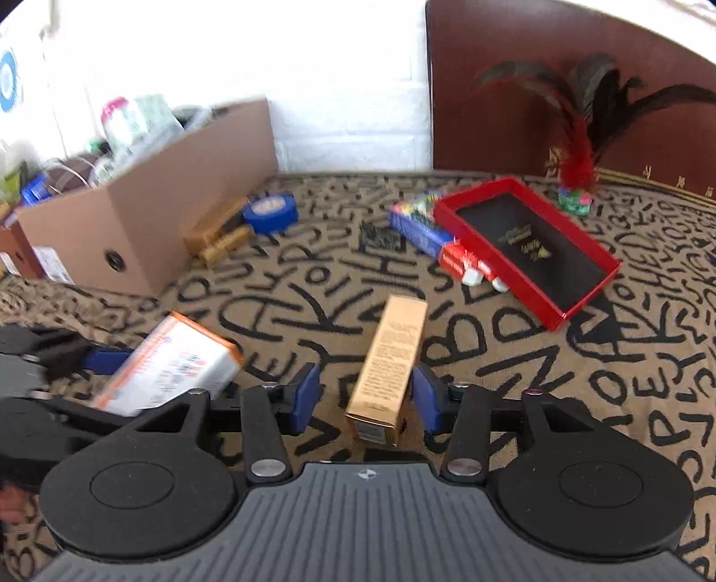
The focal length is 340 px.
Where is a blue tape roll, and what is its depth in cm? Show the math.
Position in the image: (274, 213)
Endpoints: (247, 222), (296, 206)
Apparent span = √((296 - 247)² + (222 - 206)²) = 52 px
Real span ≈ 5.2 cm
Depth = focal length × real span / apparent span = 340 × 5.2 / 52 = 34.0 cm
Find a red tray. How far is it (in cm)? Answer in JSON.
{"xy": [550, 263], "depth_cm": 23.3}
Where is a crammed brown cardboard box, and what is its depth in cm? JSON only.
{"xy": [374, 413], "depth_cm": 14.4}
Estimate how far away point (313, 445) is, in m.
0.162
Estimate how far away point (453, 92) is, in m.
0.351
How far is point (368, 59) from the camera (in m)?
0.354
